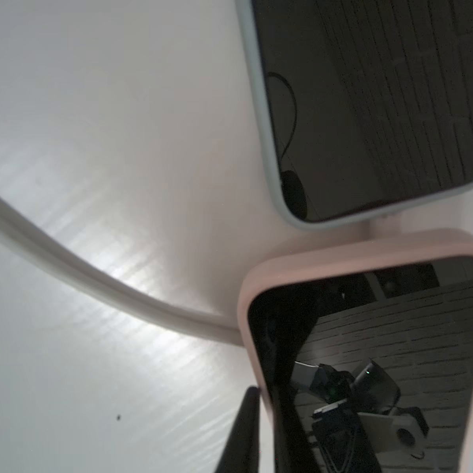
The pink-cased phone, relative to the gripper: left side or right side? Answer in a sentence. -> With the gripper as reference, the pink-cased phone sits to the right.
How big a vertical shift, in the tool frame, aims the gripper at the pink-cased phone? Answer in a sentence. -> Viewed through the wrist-mounted camera, the pink-cased phone is displaced vertically from the gripper's boresight by 5.2 centimeters up.
